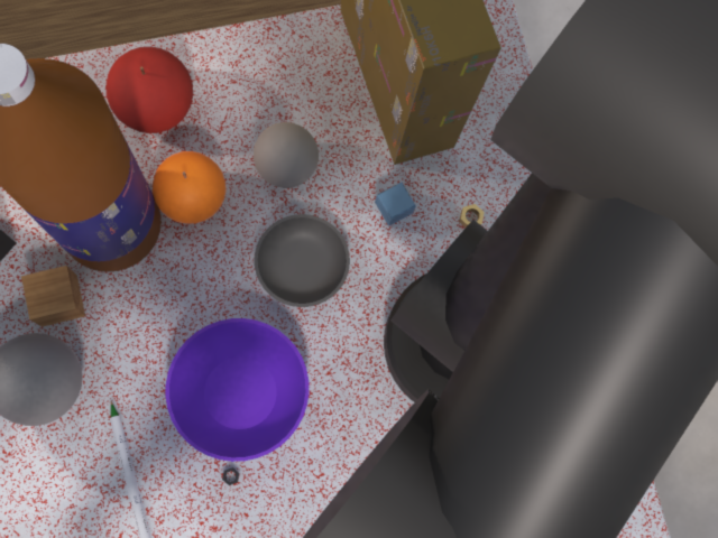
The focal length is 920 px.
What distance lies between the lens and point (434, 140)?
0.805 metres

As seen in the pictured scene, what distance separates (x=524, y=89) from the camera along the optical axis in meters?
0.252

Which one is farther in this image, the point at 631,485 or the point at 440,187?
the point at 440,187

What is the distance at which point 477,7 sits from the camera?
0.654 metres

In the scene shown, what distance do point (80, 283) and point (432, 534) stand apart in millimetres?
572

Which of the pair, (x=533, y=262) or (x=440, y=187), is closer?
(x=533, y=262)

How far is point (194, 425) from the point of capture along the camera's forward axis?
0.755 m

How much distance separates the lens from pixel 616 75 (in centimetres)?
23.8

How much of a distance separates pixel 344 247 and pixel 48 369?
26.0 centimetres

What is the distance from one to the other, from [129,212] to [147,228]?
6.5cm

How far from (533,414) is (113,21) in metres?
1.279

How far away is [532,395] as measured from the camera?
0.904 feet

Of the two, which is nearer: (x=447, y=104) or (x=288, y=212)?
(x=447, y=104)

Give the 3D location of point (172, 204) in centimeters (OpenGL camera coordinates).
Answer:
(-15.5, 5.3, -76.6)

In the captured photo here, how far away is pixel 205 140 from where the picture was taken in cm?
83.0

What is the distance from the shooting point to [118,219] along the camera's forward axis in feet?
2.243

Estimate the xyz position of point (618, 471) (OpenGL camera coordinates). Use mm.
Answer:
(78, -61, -278)

